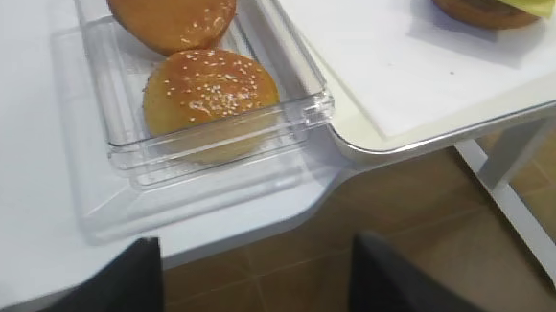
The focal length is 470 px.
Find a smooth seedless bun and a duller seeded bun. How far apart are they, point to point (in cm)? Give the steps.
Smooth seedless bun: at (470, 8), depth ≈ 36.1 cm
Duller seeded bun: at (177, 11), depth ≈ 34.8 cm
Gap across the image ≈ 22.1 cm
Depth gap = 36.1 − 34.8 = 1.3 cm
Distance = √(gap across the image² + depth gap²) = √(22.1² + 1.3²) = 22.1 cm
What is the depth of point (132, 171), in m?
0.27
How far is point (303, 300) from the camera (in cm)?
105.5
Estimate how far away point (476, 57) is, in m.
0.36
